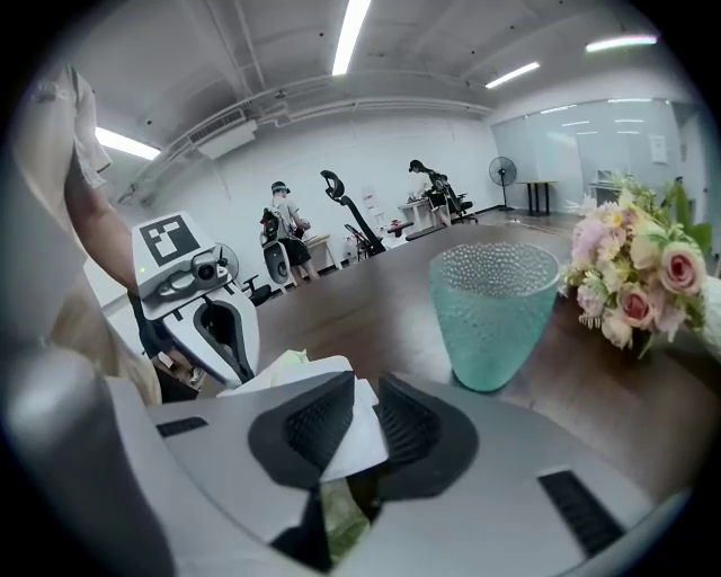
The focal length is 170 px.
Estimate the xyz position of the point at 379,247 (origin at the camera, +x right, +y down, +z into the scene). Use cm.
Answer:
(8.8, -26.0, 103.6)

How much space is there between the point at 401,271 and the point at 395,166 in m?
3.646

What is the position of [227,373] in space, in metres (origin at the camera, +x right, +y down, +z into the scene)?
(-0.119, 0.073, 0.113)

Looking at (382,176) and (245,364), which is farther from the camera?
(382,176)

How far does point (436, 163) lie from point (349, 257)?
2890 mm

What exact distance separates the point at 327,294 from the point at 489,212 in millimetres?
5165

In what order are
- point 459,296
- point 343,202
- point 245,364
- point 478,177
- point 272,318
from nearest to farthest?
point 459,296, point 245,364, point 272,318, point 343,202, point 478,177

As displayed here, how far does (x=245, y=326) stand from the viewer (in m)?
0.152

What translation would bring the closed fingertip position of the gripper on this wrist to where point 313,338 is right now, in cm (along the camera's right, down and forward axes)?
(-7.1, 2.3, 14.1)

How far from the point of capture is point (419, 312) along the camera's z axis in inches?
8.83

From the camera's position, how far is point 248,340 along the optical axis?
0.475 ft

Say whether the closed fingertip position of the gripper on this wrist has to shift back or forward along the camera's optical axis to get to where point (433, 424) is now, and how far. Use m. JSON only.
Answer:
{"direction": "back", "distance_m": 0.051}

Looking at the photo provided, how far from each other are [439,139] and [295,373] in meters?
4.828

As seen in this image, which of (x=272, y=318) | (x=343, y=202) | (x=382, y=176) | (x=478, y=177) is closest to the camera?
(x=272, y=318)

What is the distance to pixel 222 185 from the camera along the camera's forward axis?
7.723 ft

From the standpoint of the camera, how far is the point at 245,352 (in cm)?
13.5

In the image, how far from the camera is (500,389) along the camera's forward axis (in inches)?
4.05

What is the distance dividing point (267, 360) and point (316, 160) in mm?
3568

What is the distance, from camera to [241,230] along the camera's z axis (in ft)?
8.899

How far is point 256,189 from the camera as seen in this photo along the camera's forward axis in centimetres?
256.6

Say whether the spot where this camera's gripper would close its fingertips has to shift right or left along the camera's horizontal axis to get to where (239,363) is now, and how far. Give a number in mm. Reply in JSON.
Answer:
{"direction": "left", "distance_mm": 107}

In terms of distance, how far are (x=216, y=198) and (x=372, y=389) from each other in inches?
159.66

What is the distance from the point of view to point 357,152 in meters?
2.759

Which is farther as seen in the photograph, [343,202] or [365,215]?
[365,215]

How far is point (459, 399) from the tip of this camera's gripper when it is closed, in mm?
66

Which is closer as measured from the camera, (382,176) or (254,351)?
(254,351)

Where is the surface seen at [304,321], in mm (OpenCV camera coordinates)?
(-112, 61, 302)
